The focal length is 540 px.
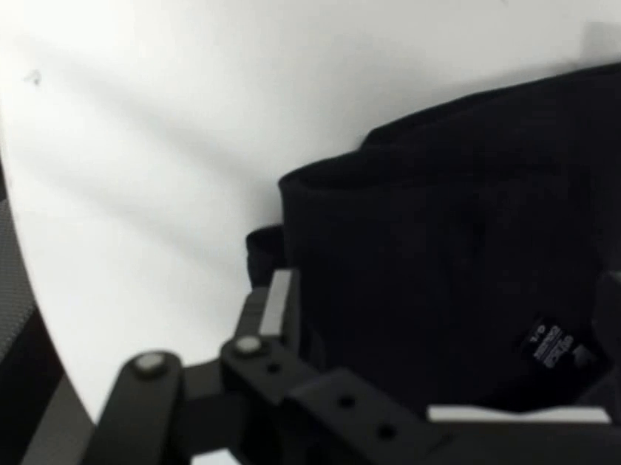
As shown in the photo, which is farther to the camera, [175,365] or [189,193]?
[189,193]

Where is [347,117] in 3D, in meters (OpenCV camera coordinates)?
(0.016, -0.049, 0.229)

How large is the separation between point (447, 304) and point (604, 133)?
0.087 m

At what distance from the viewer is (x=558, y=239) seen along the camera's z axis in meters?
0.208

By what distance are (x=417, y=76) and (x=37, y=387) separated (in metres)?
0.293

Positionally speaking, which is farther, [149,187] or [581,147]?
[149,187]

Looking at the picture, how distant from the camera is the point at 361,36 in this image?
21.3cm

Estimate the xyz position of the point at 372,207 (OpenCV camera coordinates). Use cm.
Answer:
(2.2, -0.9, 19.0)

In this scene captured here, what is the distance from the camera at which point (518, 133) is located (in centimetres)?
19.3

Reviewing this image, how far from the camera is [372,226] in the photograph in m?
0.194

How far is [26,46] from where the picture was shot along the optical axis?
216 mm

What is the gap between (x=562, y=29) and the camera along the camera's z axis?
21.3 centimetres

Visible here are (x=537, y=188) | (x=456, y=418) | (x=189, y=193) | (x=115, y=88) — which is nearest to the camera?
(x=456, y=418)

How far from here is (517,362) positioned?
0.233 m

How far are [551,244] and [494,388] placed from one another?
7.3cm

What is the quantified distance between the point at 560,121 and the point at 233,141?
0.428 ft

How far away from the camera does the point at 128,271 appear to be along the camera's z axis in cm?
26.4

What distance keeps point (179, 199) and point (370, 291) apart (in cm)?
9.7

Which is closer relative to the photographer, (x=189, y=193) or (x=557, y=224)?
(x=557, y=224)

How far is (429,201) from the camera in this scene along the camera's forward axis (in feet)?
0.631

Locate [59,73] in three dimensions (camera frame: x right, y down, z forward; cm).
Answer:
(-9.9, -6.3, 22.1)

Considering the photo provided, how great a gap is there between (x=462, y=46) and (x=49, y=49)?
163 millimetres

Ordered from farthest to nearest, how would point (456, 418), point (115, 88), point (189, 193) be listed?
1. point (189, 193)
2. point (115, 88)
3. point (456, 418)
